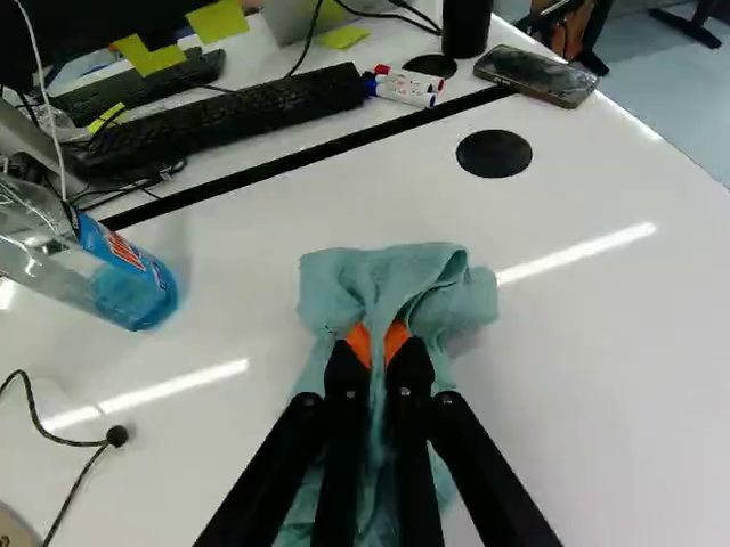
Camera-to-black keyboard seen at (241,120) range (inches)? Digits only.

15.7

Quick one: depth of the round black disc seen at (493,154) (inches)? Digits only.

13.3

Range to point (159,443) (inches)? Digits only.

9.1

Camera-to-phone seen at (536,74) range (inches)? Digits only.

15.0

